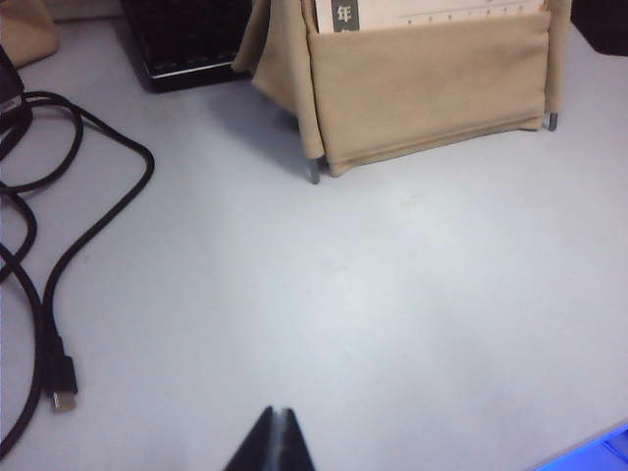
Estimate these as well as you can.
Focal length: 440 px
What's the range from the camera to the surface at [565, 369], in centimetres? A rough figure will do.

20

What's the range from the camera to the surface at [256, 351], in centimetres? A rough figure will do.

20

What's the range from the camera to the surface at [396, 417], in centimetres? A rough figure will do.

18

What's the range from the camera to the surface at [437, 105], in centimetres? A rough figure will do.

29

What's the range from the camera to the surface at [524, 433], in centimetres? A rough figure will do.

18

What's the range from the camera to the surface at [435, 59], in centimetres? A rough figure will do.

27

